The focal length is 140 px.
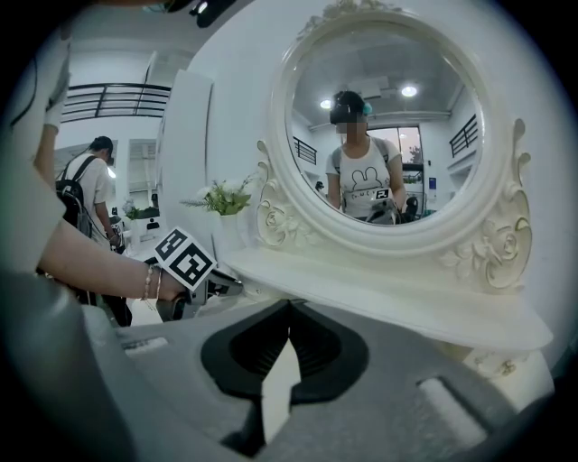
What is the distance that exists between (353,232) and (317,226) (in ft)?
0.258

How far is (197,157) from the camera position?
642 millimetres

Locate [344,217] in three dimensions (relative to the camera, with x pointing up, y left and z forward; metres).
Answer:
(0.027, -0.108, 0.261)

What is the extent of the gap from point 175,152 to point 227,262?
71.0 cm

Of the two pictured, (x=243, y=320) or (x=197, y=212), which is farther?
(x=197, y=212)

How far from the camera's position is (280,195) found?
348mm

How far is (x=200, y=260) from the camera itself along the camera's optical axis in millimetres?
193

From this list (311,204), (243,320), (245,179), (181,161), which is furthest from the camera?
(181,161)

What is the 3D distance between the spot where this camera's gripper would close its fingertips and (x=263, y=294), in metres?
0.212

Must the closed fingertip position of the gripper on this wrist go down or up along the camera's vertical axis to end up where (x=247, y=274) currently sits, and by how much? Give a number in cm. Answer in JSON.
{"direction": "down", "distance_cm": 4.0}

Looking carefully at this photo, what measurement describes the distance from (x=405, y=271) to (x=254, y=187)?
0.458m

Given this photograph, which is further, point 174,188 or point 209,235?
point 209,235

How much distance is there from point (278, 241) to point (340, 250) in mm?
175

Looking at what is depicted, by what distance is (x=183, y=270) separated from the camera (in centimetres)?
17.0

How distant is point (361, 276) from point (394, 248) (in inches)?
3.39

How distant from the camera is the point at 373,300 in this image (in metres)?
0.179

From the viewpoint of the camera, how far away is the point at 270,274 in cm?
26.5

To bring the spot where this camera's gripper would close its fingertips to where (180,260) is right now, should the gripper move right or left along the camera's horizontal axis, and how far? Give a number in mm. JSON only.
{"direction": "left", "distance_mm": 159}

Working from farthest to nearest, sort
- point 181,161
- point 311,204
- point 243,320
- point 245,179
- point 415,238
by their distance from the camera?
1. point 181,161
2. point 245,179
3. point 311,204
4. point 415,238
5. point 243,320

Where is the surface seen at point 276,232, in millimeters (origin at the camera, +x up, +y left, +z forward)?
(-3, 38, 372)

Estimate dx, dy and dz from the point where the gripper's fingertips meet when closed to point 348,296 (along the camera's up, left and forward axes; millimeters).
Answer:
(-50, -98, 88)

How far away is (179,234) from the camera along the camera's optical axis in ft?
0.617

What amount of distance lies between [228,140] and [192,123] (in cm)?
37.2

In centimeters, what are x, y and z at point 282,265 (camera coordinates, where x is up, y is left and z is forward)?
(-8.1, 2.0, 31.4)

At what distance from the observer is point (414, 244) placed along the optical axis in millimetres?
182

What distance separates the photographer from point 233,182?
1.329 ft

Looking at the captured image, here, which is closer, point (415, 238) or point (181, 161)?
point (415, 238)
